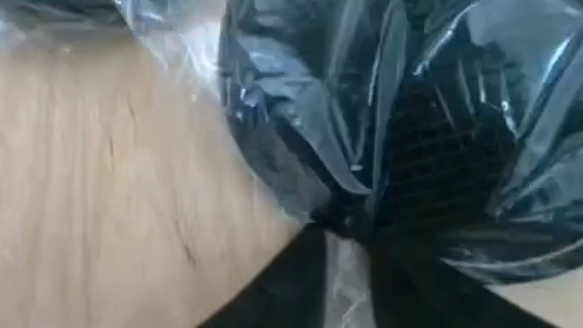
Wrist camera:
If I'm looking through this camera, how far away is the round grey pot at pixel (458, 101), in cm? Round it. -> 10 cm
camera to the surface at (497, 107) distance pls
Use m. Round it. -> 0.10 m
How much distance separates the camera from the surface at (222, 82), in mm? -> 107 mm
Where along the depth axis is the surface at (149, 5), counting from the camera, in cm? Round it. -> 11 cm
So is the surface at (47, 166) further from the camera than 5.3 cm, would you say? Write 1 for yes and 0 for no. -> 1
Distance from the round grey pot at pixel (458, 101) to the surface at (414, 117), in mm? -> 10 mm
